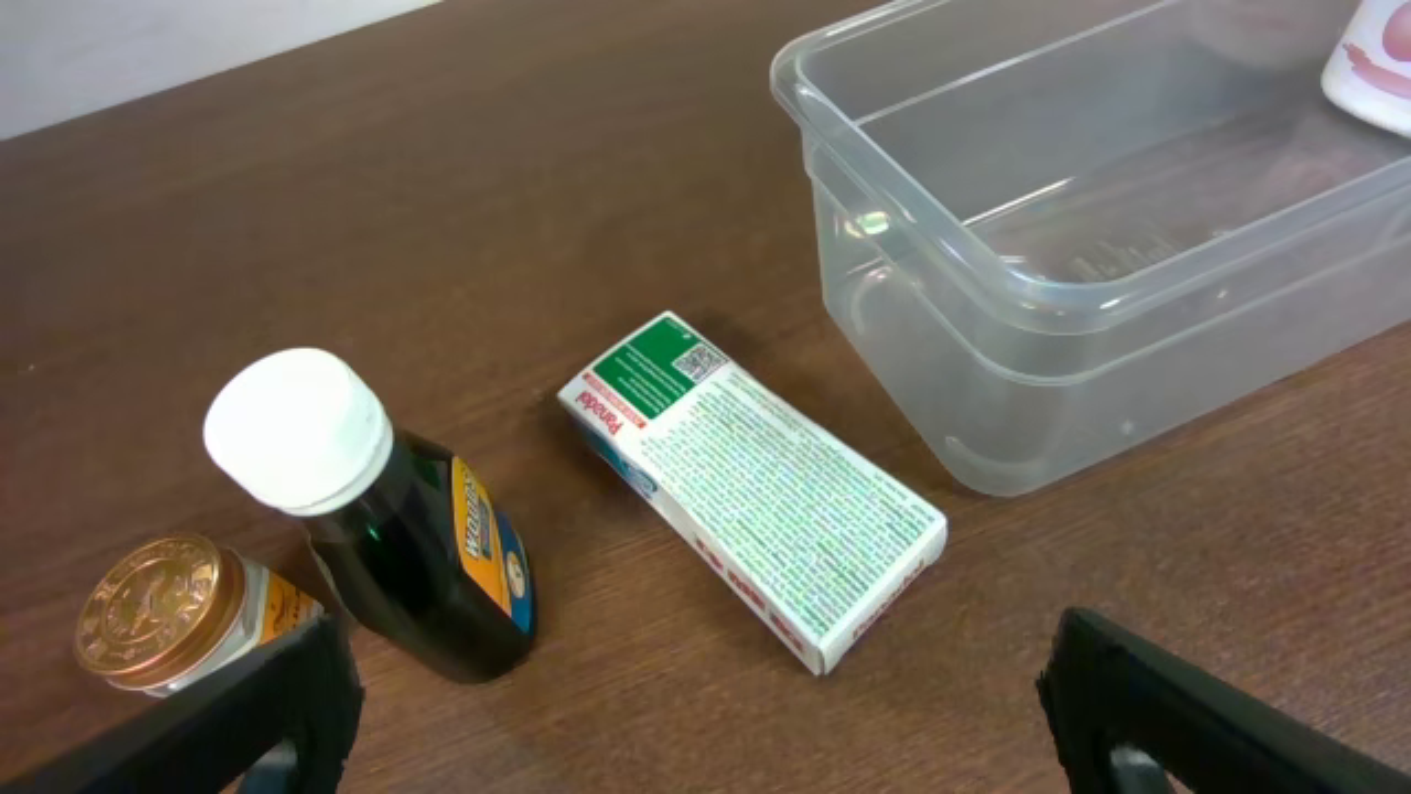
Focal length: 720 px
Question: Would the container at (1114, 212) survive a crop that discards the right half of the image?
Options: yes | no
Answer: no

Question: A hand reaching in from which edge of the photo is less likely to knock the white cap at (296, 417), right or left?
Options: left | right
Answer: right

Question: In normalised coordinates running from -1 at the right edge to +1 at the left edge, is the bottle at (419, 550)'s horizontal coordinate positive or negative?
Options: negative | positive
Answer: positive

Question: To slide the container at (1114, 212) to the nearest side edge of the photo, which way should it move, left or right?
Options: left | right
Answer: right

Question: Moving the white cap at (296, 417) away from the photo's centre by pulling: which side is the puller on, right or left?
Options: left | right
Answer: left

